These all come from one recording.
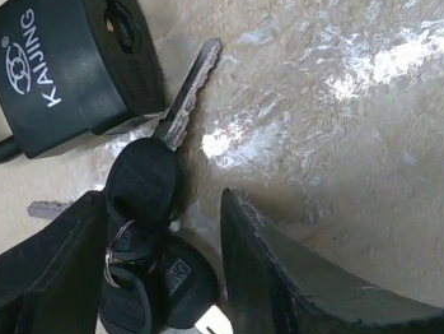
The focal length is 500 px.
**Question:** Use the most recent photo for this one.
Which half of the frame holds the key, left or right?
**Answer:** left

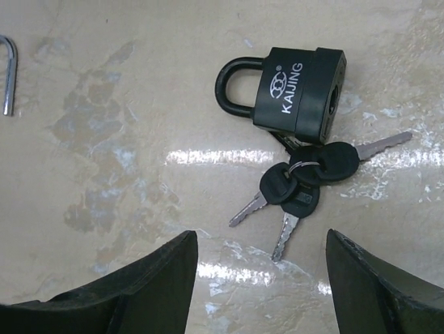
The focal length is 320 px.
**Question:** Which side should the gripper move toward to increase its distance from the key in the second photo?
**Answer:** left

